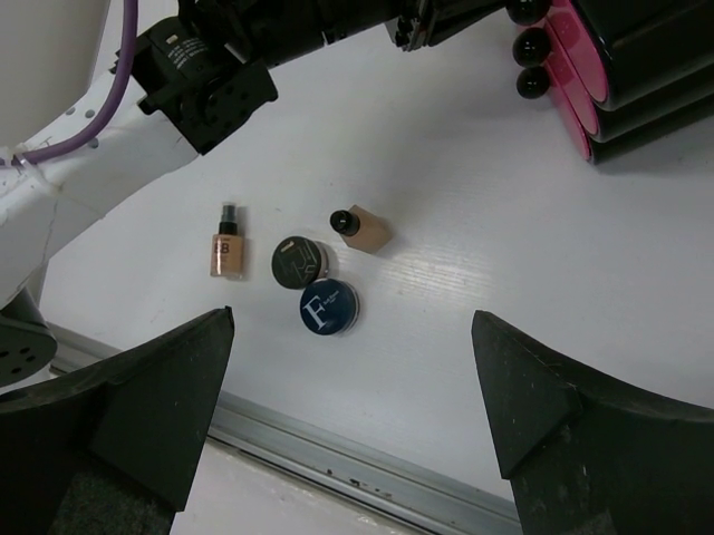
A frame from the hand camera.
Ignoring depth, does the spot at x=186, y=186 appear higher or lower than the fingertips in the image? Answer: higher
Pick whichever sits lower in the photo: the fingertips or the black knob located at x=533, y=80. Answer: the fingertips
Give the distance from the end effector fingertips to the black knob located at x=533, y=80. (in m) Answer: 0.357
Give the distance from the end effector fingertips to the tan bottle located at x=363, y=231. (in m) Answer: 0.289
